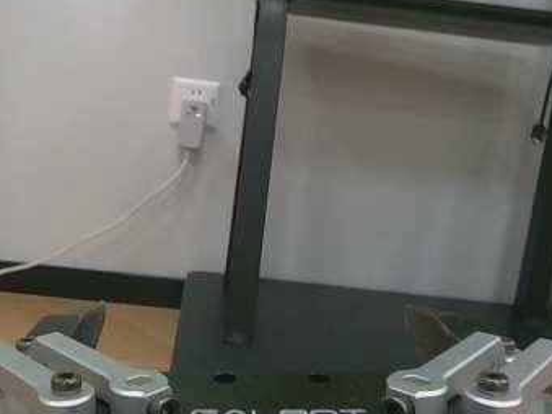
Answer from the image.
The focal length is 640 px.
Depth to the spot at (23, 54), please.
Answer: 109.9cm
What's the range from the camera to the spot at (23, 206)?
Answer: 116.0cm
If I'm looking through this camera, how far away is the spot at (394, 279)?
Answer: 128.4cm
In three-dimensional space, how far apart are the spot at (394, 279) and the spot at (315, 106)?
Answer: 37.7cm
